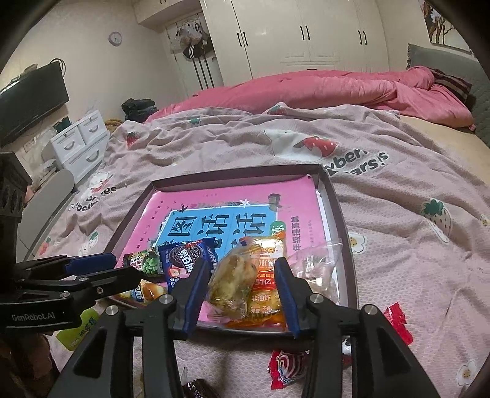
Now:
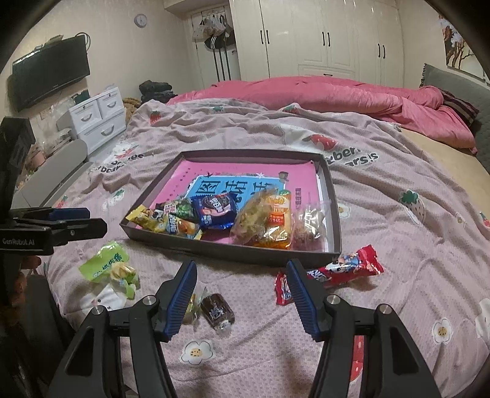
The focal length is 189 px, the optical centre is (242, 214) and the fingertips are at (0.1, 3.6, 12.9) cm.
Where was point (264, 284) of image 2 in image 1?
[255, 365]
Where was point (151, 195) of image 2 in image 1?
[121, 241]
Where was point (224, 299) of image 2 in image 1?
[208, 382]
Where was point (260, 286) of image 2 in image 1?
[251, 367]
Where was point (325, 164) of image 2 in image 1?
[326, 177]
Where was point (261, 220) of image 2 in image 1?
[242, 292]
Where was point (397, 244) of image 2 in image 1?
[426, 282]
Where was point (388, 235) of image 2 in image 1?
[415, 269]
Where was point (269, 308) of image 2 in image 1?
[263, 393]
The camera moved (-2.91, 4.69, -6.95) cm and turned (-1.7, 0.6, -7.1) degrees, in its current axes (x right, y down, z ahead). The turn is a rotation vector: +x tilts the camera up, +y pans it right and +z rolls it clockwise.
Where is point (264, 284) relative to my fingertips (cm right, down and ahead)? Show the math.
In image 1: (255, 365)
Lens distortion: too large to triangulate
Depth by eye ≈ 19.4 cm
Right of the camera ≈ 2.4 cm
Down from the camera ≈ 7.7 cm
Offset = (right, down, depth) - fingertips = (2.4, 7.7, 19.4) - (0.1, 3.6, 12.9) = (2.3, 4.1, 6.5) cm
Between the fingers? no
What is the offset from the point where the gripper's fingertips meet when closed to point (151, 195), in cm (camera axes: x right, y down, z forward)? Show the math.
In image 1: (121, 241)
Lens distortion: too large to triangulate
Depth by eye ≈ 31.2 cm
Right of the camera ≈ -16.5 cm
Down from the camera ≈ -3.5 cm
Offset = (right, down, depth) - fingertips = (-16.5, -3.5, 31.2) - (0.1, 3.6, 12.9) = (-16.6, -7.1, 18.3) cm
Between the fingers? no
